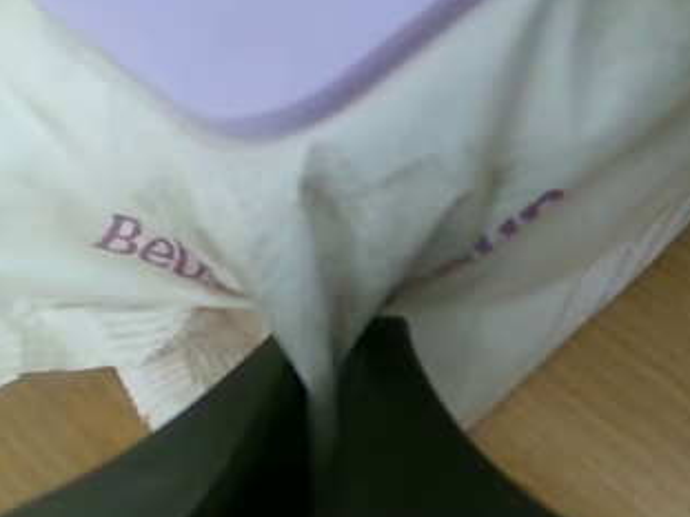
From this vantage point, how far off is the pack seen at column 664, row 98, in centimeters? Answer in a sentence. Looking through the camera, the pack seen at column 664, row 98 is about 11.8 cm away.
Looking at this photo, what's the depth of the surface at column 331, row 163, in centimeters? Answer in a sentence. Seen from the camera, the surface at column 331, row 163 lies at a depth of 10.6 cm.
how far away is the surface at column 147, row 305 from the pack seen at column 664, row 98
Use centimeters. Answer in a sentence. Taking depth into account, the pack seen at column 664, row 98 and the surface at column 147, row 305 are 8.5 cm apart.
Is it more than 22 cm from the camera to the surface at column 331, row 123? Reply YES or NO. NO.
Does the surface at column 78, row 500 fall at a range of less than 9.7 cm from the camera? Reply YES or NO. YES.
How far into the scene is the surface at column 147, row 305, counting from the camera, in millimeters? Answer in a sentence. Measured from the camera, the surface at column 147, row 305 is 141 mm away.
